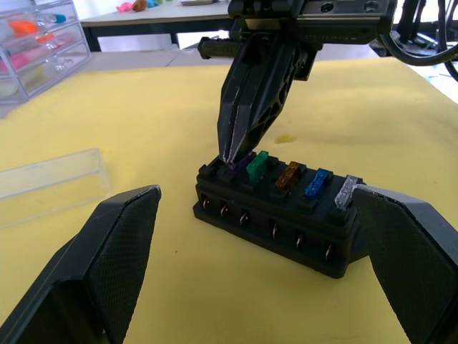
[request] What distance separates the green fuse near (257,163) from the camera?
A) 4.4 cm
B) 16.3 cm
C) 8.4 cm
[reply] B) 16.3 cm
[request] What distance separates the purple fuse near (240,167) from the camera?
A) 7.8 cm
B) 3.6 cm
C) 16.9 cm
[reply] C) 16.9 cm
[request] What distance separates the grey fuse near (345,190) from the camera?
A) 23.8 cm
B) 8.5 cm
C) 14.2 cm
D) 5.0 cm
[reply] C) 14.2 cm
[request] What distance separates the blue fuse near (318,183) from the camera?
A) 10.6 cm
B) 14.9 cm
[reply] B) 14.9 cm
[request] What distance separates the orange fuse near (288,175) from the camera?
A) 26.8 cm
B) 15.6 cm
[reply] B) 15.6 cm
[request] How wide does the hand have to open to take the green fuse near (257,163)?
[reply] 1.0 cm
